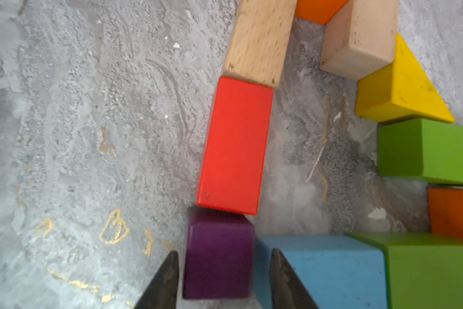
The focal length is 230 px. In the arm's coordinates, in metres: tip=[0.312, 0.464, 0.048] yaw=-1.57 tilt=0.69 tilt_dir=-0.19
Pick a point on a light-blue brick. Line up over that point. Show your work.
Light-blue brick: at (325, 275)
Going straight down, the gripper lands at: (228, 263)
Error right in the image ≈ 0.046 m
Error up in the image ≈ -0.007 m
Image right, in the arm's axes = (cos(yaw), sin(yaw)) = (cos(-1.57), sin(-1.57)) = (0.001, -1.000)
Image up, in the arm's axes = (-sin(yaw), cos(yaw)) = (1.000, 0.001)
Move = error right × image right + error up × image up = 0.046 × (0.001, -1.000) + (-0.007) × (1.000, 0.001) = (-0.007, -0.046) m
Target = tip + move = (0.312, 0.464) + (-0.007, -0.046) = (0.305, 0.418) m
Distance to move = √((-0.007)² + (-0.046)²) = 0.047 m
Lined up to begin with (within 0.02 m)? 0.047 ≥ 0.02, so no
